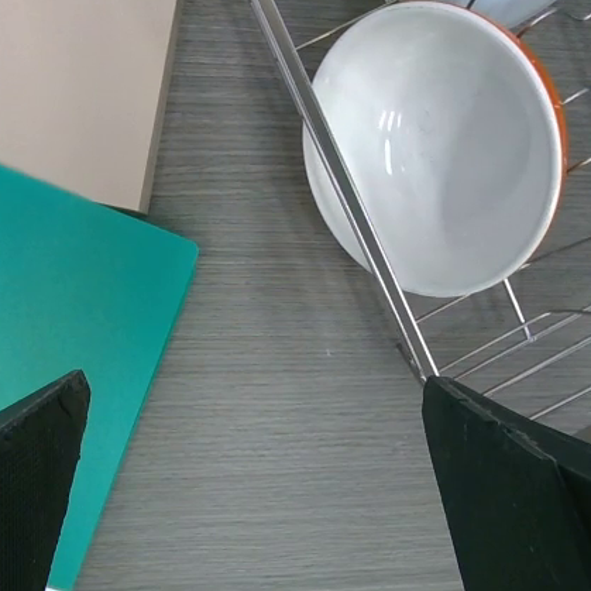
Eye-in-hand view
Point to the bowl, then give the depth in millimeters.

(442, 145), 225 mm

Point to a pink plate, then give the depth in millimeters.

This photo doesn't show any pink plate.

